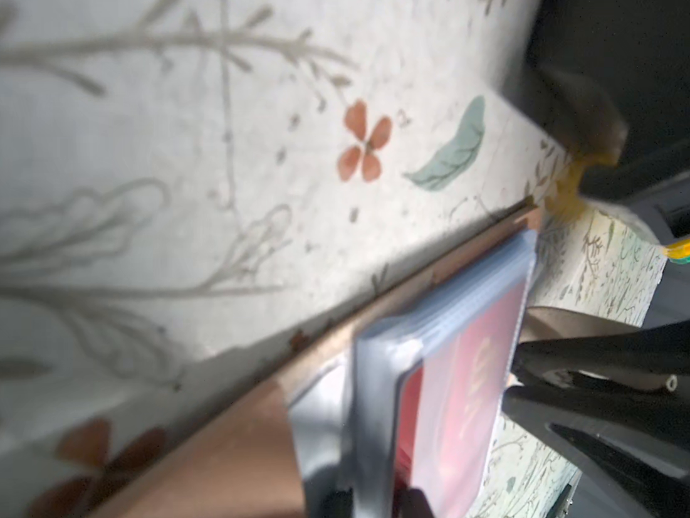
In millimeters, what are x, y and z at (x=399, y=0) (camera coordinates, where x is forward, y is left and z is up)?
(63, -8, 36)

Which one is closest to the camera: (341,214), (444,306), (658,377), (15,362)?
(15,362)

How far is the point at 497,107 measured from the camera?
0.094 metres

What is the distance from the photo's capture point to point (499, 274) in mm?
104

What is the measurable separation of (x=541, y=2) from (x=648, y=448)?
0.338 ft

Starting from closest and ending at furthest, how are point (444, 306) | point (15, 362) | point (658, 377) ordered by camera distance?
point (15, 362) → point (444, 306) → point (658, 377)

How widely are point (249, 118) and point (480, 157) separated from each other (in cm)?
6.1

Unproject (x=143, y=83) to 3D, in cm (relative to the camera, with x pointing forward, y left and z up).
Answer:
(4.3, 1.9, 1.6)

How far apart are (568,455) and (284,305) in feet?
0.366

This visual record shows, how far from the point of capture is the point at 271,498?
0.221 feet

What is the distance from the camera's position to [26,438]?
45mm

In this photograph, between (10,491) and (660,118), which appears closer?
(10,491)

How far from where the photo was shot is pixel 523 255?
113 mm

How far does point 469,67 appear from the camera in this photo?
0.268 feet

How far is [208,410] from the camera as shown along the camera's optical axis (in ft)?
0.200

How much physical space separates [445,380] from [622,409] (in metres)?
0.050

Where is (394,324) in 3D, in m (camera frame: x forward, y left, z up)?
(0.080, -0.010, -0.012)

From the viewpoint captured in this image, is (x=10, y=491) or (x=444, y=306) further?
(x=444, y=306)

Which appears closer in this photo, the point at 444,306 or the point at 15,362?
the point at 15,362

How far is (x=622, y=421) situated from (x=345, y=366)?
0.252 ft

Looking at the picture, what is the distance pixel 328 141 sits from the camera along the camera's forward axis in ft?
0.203

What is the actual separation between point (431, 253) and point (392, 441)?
38 mm

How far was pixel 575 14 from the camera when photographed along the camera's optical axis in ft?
0.287
